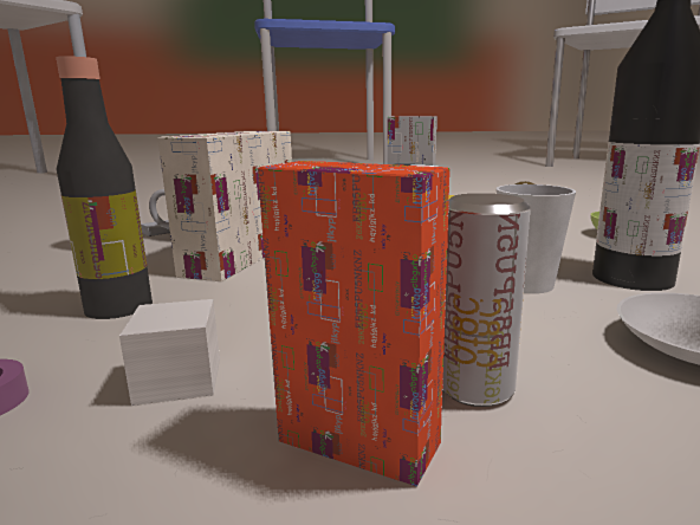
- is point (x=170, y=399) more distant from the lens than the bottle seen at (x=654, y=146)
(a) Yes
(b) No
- (b)
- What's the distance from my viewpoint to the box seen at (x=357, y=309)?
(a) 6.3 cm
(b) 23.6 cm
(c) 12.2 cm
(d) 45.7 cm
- (b)
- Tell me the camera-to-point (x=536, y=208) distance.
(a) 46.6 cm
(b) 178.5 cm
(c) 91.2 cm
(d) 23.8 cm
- (a)
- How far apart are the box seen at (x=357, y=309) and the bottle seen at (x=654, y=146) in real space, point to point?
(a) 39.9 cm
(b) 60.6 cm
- (a)
